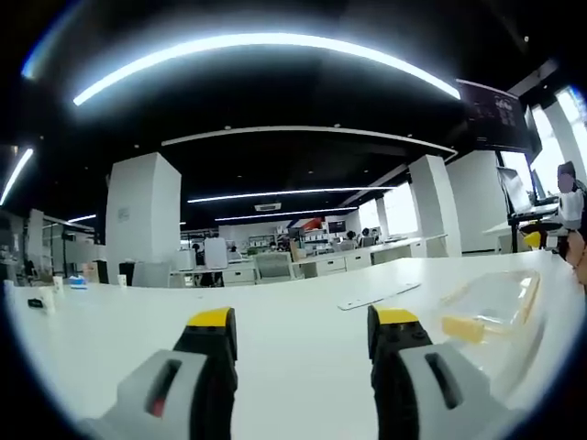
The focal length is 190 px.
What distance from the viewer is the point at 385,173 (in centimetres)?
494.5

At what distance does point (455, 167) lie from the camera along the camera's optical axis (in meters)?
3.706

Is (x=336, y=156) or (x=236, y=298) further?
(x=336, y=156)

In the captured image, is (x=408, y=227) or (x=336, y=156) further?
(x=408, y=227)

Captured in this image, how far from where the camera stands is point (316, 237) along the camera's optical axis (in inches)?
205.23

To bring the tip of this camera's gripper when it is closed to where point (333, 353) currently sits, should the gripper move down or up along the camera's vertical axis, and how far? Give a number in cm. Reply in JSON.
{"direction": "down", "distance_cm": 17.4}

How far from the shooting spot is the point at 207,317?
8.3cm

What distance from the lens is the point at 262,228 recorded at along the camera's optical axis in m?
5.061

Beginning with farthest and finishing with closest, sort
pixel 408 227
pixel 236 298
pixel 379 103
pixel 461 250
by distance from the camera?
pixel 408 227
pixel 461 250
pixel 379 103
pixel 236 298

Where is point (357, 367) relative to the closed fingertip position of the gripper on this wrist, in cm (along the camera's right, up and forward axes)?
(8.7, -16.2, 8.3)

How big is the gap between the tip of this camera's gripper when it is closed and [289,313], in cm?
44.9

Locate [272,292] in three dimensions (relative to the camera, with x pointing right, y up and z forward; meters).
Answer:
(-0.111, -0.323, 0.797)

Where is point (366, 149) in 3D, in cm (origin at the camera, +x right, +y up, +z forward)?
(142.1, 143.7, 368.1)

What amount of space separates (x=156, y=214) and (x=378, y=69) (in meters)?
3.628

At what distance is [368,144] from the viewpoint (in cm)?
346.5

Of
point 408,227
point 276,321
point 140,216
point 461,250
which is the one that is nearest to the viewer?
point 276,321

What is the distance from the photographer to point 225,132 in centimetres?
239.7

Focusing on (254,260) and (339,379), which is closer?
(339,379)

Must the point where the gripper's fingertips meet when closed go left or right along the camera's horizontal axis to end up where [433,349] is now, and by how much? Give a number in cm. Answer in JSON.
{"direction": "right", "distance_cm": 5.0}

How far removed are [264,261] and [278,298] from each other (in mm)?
1542

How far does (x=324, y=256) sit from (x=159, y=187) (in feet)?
9.179

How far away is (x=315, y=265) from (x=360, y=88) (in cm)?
248.2

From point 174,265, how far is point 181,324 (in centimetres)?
236.6

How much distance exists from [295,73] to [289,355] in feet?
8.201

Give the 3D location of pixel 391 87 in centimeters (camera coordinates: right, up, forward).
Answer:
(131.8, 186.2, 203.9)

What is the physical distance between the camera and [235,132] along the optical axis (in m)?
2.436

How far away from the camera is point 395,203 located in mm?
5567
